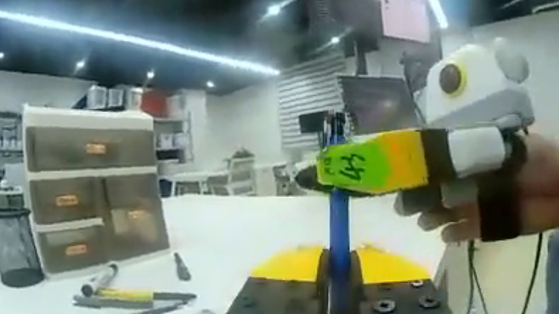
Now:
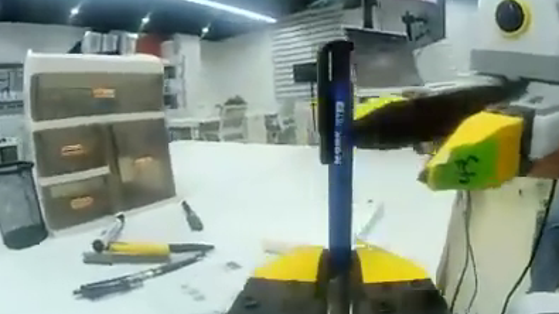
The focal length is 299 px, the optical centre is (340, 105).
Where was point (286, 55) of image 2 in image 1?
[292, 106]
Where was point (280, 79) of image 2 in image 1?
[287, 130]
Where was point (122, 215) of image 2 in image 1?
[115, 264]
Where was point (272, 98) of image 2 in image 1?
[279, 149]
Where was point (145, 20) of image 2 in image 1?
[149, 75]
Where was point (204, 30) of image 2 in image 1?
[209, 84]
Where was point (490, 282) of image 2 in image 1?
out of view
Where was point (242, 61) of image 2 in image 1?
[248, 114]
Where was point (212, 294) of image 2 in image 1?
out of view
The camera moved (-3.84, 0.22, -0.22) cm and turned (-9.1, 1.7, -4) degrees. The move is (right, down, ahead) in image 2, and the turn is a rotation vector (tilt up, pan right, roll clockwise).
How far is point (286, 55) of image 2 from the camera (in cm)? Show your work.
In image 1: (292, 106)
Lens distortion: small
With the camera's turn undone = (292, 106) rotated by (9.1, -1.7, 4) degrees = (284, 54)
Parallax in x = 284 - 286 = -2 px, too small to triangulate
Estimated depth ≈ 533.8 cm
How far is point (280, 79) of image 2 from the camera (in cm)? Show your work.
In image 1: (287, 130)
Lens distortion: small
With the camera's turn undone = (287, 130) rotated by (9.1, -1.7, 4) degrees = (278, 78)
Parallax in x = 278 - 280 = -2 px, too small to triangulate
Estimated depth ≈ 535.4 cm
